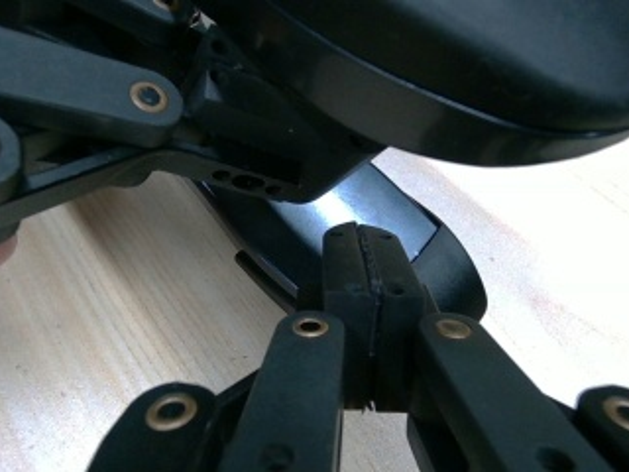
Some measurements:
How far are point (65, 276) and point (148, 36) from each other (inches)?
3.3 in.
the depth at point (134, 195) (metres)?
0.139 m.
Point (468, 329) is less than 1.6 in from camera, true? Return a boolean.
False
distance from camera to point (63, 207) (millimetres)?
136 mm.
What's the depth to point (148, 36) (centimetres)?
7.3 cm.
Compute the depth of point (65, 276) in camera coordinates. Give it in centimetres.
12.6 cm.
